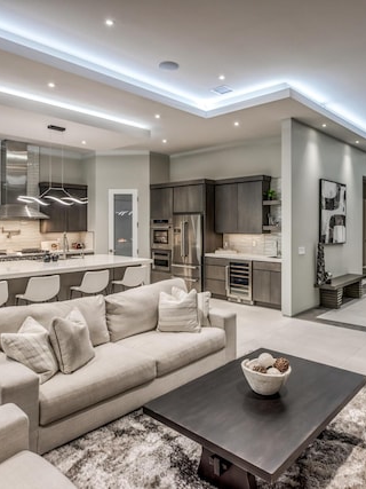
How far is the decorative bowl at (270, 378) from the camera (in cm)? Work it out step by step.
Edges: (240, 366), (290, 373)
Real size ≈ 30.3 cm
Apparent size = sqrt((290 - 240)^2 + (373 - 366)^2) = 50 px
Focal length ≈ 380 px
Depth = focal length * real size / apparent size = 380 * 30.3 / 50 = 230.3 cm
